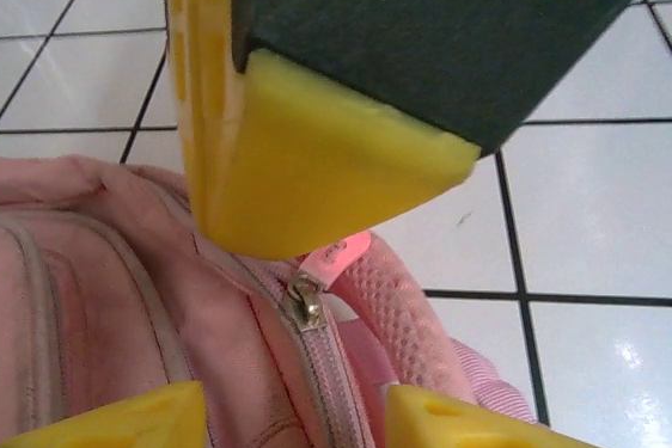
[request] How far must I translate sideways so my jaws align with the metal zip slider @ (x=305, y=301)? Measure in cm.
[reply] right 0.3
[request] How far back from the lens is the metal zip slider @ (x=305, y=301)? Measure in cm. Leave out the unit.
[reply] 12.6
